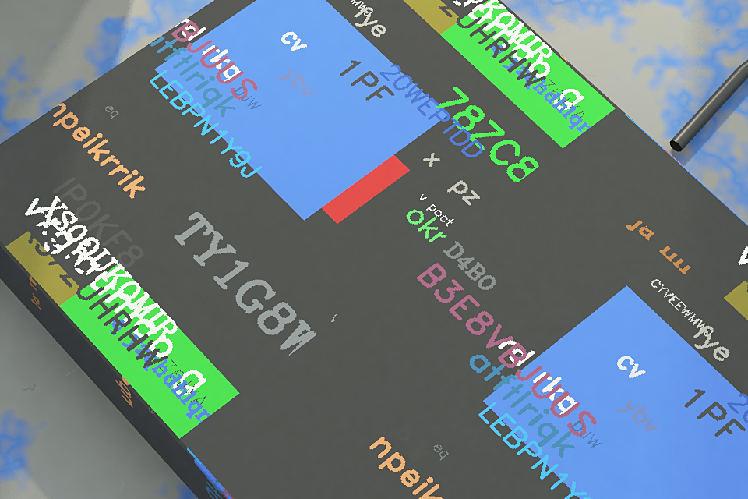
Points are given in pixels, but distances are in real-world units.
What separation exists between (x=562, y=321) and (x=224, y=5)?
5.68 inches

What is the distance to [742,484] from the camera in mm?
578

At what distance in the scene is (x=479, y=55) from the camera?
64.6 centimetres

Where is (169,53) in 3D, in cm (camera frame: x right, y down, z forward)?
(-6.1, -5.8, 64.4)

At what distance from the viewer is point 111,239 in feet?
2.005

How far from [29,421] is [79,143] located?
8.2 centimetres

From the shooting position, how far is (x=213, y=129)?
0.630m

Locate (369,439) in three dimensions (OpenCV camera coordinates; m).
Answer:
(-0.001, 0.051, 0.582)

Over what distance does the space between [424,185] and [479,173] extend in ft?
0.054

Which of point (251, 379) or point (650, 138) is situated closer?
point (251, 379)

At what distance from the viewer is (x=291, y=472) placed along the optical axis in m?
0.577

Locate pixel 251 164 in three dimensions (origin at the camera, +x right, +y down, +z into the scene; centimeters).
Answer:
(-3.5, -2.5, 62.5)

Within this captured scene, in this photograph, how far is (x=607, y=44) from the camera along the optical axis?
2.240 ft

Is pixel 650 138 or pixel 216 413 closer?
pixel 216 413

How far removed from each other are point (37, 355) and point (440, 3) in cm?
16.0

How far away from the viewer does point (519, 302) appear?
604 mm

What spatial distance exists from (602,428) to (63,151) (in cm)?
17.4

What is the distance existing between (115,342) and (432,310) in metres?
0.088

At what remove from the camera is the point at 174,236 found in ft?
2.008

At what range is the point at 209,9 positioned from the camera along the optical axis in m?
0.652
